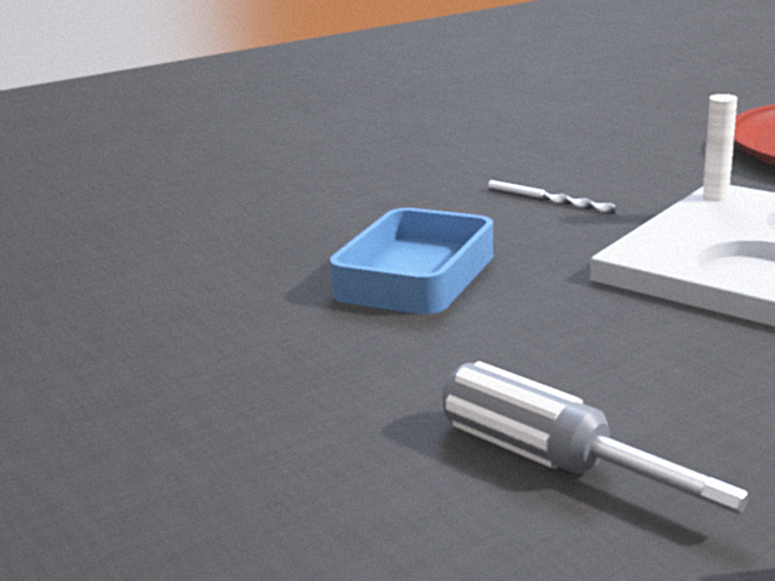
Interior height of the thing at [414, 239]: 13 millimeters
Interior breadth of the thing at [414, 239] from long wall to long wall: 43 millimeters
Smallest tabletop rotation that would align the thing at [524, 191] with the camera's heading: 50°
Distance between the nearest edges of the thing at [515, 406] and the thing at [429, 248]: 72 millimeters
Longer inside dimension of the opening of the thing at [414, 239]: 64 millimeters
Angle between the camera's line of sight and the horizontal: 24°
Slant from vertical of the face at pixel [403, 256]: 90°
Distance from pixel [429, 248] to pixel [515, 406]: 162 millimeters
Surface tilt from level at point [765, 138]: 1°
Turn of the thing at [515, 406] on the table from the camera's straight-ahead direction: 46°
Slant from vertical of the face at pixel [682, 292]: 0°
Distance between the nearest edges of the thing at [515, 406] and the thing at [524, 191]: 183 millimeters
